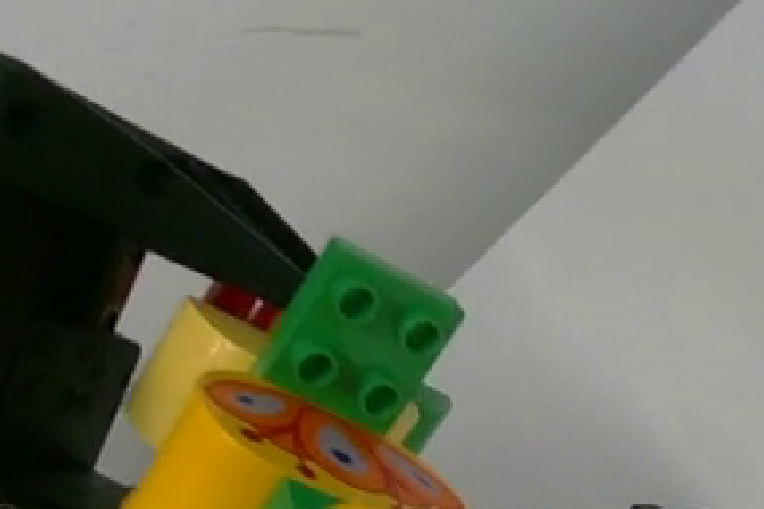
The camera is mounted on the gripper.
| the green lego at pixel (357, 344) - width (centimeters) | 3.2 |
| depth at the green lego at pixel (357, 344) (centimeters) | 22.1 |
